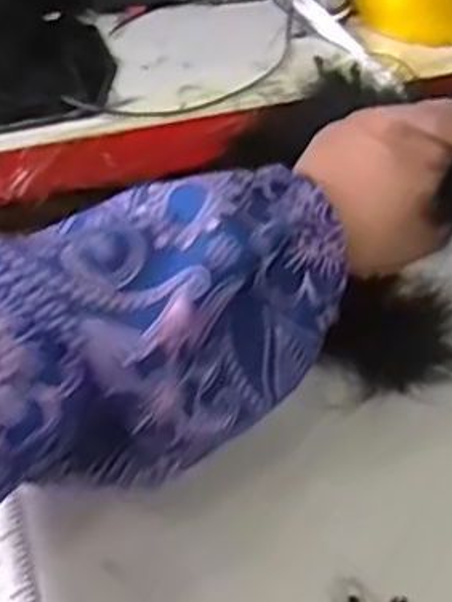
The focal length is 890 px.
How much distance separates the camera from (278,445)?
38.9 cm

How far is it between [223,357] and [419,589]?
11.6 centimetres

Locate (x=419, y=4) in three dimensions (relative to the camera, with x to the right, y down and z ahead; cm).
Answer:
(13.5, -20.9, 62.0)

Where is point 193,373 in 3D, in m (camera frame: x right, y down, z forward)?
(-0.012, 0.025, 0.319)

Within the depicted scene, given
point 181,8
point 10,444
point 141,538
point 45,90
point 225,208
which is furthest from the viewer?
point 181,8

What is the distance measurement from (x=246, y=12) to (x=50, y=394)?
1.428 ft

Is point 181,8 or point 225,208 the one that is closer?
point 225,208

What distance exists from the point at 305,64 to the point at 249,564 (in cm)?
35.6

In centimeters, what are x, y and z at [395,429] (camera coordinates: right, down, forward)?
(7.4, 5.6, 40.2)

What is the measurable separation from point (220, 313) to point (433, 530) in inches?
5.16

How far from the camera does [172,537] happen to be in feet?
1.18

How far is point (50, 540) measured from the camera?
352 millimetres

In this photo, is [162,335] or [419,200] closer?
[162,335]

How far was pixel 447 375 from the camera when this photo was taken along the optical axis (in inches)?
16.58

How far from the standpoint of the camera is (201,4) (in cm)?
64.9

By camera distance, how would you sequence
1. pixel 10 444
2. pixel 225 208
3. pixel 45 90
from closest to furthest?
pixel 10 444
pixel 225 208
pixel 45 90

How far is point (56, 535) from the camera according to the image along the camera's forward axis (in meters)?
0.35

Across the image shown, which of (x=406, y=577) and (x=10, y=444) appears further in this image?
(x=406, y=577)

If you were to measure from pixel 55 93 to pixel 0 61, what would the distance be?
40 mm

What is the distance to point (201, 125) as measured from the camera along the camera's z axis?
0.55 meters

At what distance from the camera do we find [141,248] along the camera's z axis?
0.31m

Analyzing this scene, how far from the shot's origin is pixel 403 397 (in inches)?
16.24

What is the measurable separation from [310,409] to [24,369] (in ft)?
0.53
